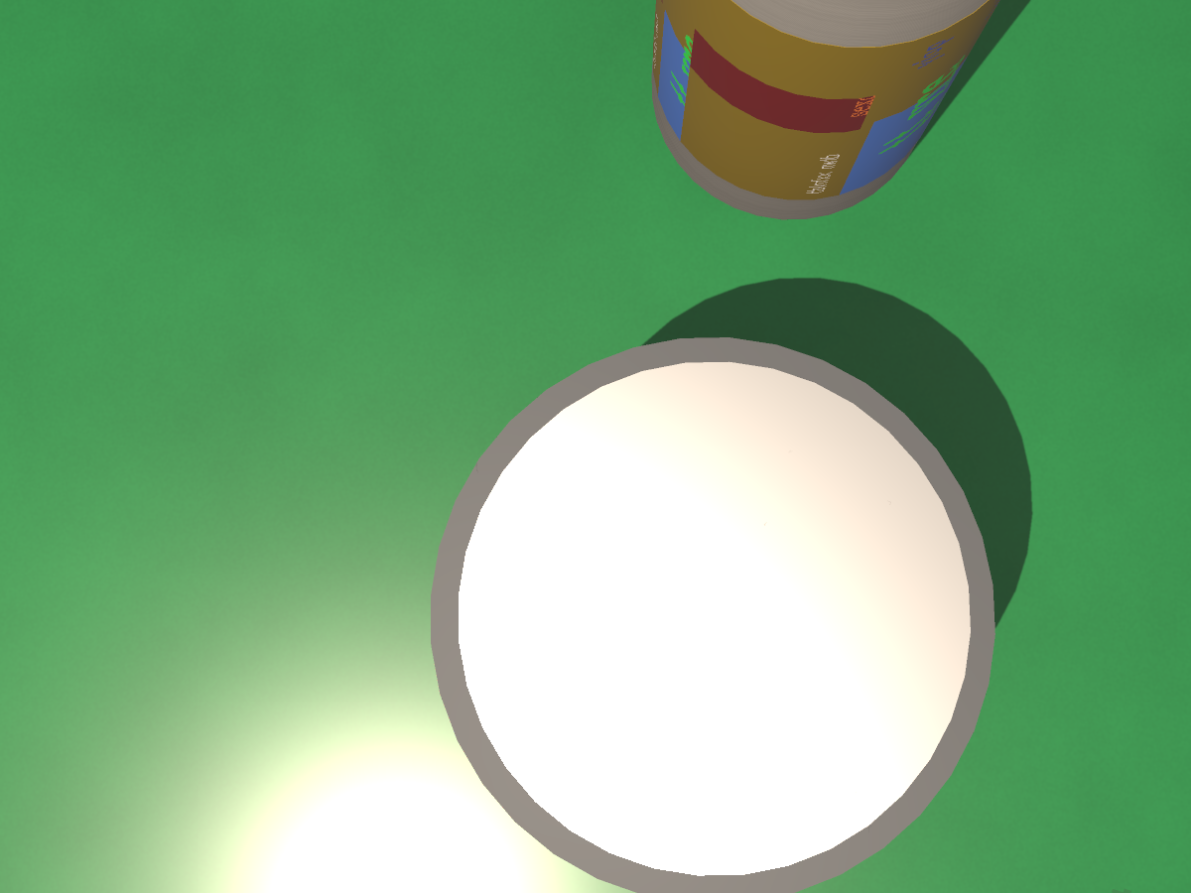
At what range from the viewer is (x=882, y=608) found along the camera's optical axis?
228 millimetres

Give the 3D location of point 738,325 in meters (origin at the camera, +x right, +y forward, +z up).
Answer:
(0.028, 0.345, 0.023)

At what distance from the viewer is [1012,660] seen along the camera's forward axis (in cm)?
33.6

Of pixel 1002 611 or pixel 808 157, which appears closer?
pixel 808 157

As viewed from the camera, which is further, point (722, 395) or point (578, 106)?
point (578, 106)

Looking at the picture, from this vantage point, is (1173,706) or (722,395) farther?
(1173,706)

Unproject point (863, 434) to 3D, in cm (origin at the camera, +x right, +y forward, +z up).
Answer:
(3.5, 23.1, 0.2)

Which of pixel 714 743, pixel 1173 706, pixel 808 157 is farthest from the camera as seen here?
pixel 1173 706

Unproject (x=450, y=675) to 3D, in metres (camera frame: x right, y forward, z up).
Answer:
(-0.019, 0.230, -0.030)

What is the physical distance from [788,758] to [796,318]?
0.14 m

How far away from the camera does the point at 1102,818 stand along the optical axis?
0.33m

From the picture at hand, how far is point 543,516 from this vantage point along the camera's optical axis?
0.755 ft

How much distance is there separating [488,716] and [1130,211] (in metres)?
0.19

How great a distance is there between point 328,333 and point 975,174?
13.0 centimetres

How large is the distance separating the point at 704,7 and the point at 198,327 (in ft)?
0.43

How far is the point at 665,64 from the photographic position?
312 millimetres

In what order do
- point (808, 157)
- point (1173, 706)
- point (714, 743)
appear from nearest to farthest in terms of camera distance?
1. point (714, 743)
2. point (808, 157)
3. point (1173, 706)

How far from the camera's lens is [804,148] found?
0.30m

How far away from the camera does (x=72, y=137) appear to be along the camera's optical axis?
35.1 centimetres

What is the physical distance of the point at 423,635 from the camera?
0.34 m

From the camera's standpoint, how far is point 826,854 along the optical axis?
8.86 inches

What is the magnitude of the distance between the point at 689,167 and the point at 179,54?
0.10 metres

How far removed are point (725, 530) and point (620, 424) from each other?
0.02 metres
